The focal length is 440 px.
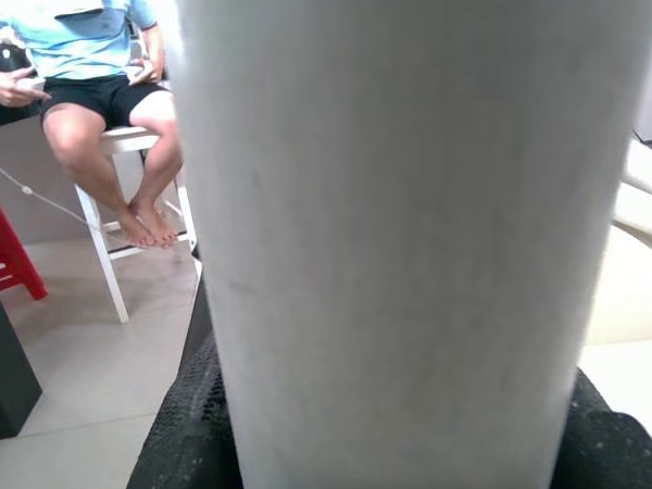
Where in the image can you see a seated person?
(87, 64)

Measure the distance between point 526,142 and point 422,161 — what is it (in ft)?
0.033

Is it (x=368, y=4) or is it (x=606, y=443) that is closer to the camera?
(x=368, y=4)

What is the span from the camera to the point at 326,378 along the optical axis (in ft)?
0.173

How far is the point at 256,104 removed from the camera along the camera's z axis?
0.142ft

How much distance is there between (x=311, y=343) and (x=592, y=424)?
1.67 inches

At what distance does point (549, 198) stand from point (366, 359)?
2.6 centimetres

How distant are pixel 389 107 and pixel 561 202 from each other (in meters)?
0.021

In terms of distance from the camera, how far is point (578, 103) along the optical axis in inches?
1.64

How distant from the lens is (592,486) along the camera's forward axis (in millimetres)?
57

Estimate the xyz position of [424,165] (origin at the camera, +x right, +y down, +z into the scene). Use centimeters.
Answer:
(0.9, -0.7, 4.2)

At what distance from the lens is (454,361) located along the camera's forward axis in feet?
0.165

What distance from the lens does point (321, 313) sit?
50 mm

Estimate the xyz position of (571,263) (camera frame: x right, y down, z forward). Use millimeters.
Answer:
(27, 2, 49)

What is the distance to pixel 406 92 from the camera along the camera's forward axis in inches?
1.55

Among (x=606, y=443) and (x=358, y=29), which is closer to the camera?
(x=358, y=29)

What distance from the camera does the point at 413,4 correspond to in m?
0.038
